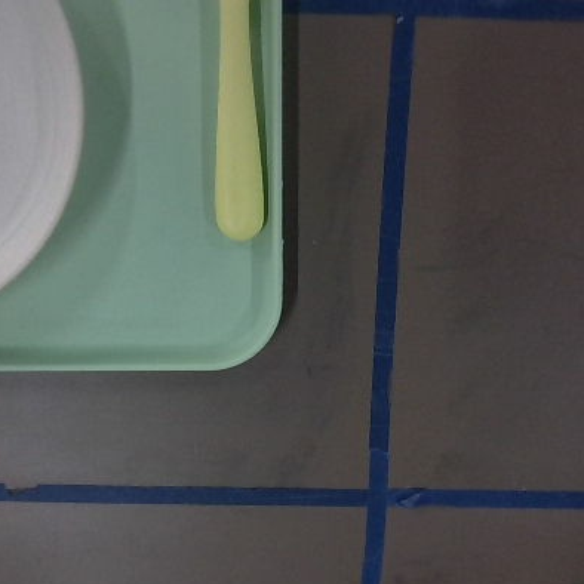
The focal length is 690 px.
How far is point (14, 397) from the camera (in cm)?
33.7
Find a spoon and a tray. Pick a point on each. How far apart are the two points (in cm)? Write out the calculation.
Spoon: pixel (239, 188), depth: about 31.1 cm
Tray: pixel (138, 285), depth: about 32.7 cm
Gap in the image plane: about 6.5 cm
Depth gap = 32.7 - 31.1 = 1.6 cm
Straight-line distance = sqrt(gap in the image plane^2 + depth gap^2) = sqrt(6.5^2 + 1.6^2) = 6.7 cm
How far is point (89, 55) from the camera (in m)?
0.306
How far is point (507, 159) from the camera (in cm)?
32.0
